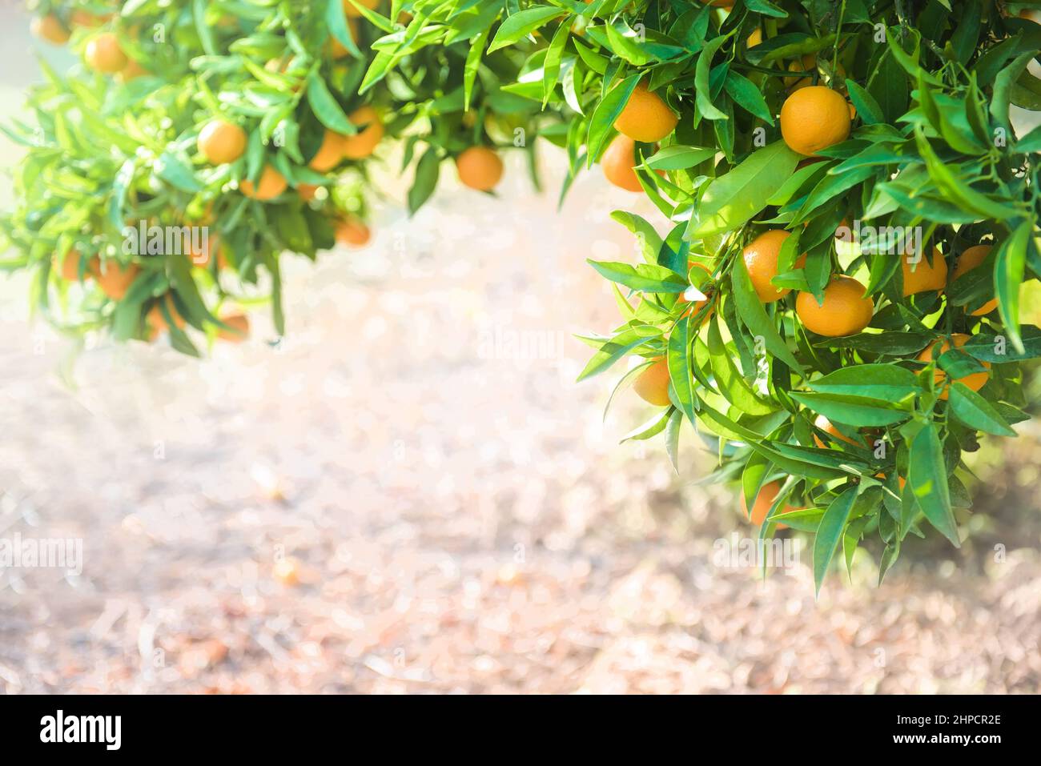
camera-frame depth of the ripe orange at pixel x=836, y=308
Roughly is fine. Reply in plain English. 1.12 metres, roughly.
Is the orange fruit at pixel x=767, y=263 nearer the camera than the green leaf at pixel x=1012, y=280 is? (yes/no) No.
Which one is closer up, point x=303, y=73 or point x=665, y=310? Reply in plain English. Point x=665, y=310, by the look of it.
